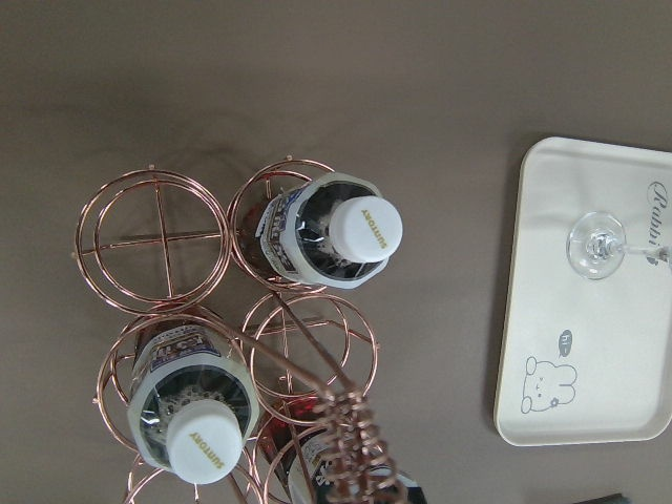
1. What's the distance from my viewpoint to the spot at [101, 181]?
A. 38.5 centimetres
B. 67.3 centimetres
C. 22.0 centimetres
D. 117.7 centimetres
A.
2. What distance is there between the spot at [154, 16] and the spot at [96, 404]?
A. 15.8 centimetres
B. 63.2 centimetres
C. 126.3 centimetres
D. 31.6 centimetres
D.
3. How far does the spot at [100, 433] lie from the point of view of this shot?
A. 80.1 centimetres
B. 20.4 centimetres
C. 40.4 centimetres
C.
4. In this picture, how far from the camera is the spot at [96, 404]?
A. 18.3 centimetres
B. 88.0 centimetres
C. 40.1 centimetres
C.
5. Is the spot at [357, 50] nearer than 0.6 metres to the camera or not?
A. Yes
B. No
A.
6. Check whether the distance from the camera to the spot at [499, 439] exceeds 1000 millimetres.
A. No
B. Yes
A.
